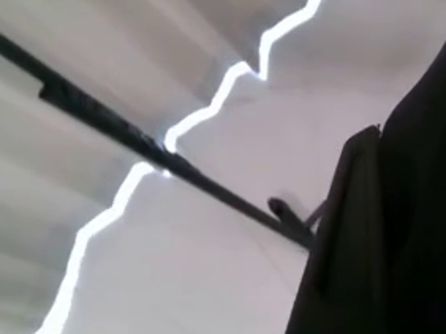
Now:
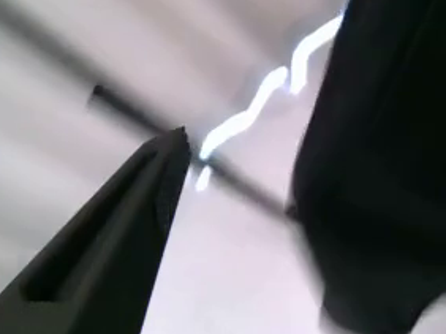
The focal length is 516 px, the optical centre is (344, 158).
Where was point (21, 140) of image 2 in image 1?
out of view
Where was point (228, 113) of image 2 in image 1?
[192, 106]
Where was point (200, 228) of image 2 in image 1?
[161, 222]
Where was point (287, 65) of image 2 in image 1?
[253, 54]
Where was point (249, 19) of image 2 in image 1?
[212, 9]
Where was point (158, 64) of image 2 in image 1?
[117, 53]
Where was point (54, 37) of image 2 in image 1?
[5, 24]
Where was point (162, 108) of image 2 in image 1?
[121, 99]
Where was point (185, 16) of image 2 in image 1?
[146, 5]
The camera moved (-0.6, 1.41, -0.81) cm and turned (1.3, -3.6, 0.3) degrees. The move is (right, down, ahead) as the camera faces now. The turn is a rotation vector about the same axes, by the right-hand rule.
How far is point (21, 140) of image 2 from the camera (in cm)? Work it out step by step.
Match in image 1: out of view, so can't triangulate
Depth: about 116.6 cm
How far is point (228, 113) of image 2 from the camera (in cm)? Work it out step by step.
Match in image 1: (192, 106)
Lens distortion: small
With the camera's turn undone = (192, 106) rotated by (-1.3, 3.6, -0.3) degrees = (227, 119)
Disparity in y = 119 - 113 = 6 px, too small to triangulate
Depth: about 149.2 cm
